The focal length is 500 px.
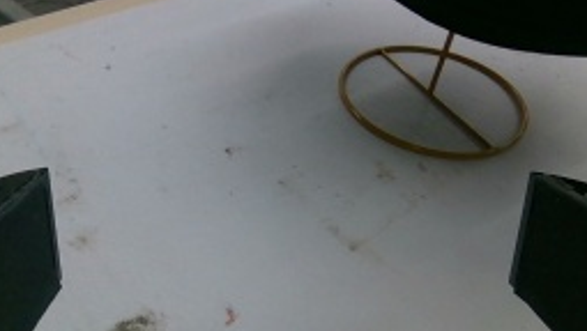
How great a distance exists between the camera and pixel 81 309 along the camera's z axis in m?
0.273

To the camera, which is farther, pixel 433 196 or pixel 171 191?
pixel 433 196

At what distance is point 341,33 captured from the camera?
1.714 feet

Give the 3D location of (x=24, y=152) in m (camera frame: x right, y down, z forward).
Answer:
(-0.203, -0.010, 0.355)

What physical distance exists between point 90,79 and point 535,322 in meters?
0.381

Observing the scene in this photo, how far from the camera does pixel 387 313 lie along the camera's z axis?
297mm

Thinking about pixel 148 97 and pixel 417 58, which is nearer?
pixel 148 97

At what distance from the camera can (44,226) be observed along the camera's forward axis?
83mm

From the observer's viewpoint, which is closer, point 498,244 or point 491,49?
point 498,244

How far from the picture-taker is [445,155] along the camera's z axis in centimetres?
39.7

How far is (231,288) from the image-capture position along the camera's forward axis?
11.60 inches

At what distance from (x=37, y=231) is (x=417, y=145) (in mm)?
348

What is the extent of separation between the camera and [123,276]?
29.1 cm

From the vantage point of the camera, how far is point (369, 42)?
51.5 centimetres

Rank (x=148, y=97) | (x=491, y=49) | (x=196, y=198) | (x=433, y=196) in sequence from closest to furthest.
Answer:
(x=196, y=198) → (x=433, y=196) → (x=148, y=97) → (x=491, y=49)

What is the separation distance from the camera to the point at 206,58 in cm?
46.8

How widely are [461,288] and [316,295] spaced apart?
0.089m

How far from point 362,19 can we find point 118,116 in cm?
28.8

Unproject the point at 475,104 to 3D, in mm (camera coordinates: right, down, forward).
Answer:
(156, -53, 455)

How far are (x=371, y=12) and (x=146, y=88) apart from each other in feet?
0.892

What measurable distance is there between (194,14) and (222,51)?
0.258ft

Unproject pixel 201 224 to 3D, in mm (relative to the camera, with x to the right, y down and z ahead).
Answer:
(-62, 39, 326)

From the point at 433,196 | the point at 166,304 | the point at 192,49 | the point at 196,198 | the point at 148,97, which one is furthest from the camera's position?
the point at 192,49
